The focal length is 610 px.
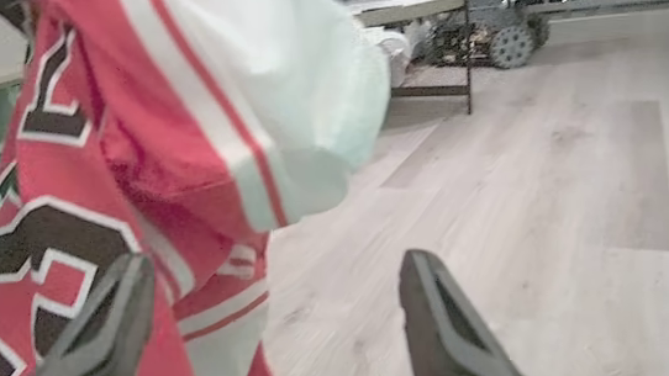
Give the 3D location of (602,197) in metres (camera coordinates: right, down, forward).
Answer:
(0.638, 0.024, 1.554)

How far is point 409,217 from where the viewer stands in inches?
62.27

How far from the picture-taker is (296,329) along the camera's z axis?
3.805 feet

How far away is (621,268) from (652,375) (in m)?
0.326

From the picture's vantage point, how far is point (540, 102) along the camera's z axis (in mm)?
2455

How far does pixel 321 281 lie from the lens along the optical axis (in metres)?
1.324

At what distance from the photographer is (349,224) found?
5.181ft

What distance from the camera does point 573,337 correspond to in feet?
3.451

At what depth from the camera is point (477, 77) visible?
9.936 ft

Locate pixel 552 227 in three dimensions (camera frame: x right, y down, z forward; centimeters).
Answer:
(47.9, 8.9, 143.0)

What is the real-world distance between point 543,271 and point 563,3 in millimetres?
2964

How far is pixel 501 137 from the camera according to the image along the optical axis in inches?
82.33

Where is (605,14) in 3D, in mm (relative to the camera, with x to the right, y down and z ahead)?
(1517, -978, 3625)

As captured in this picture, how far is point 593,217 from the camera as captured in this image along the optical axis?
1.454m
